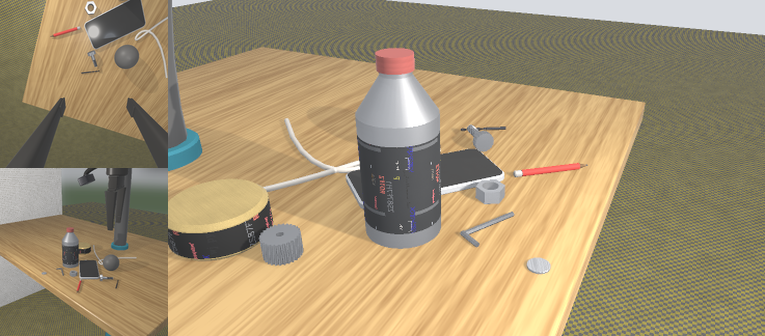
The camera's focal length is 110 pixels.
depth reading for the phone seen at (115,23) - 288 mm
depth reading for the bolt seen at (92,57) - 318 mm
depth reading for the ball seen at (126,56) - 269 mm
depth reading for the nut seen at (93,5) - 268 mm
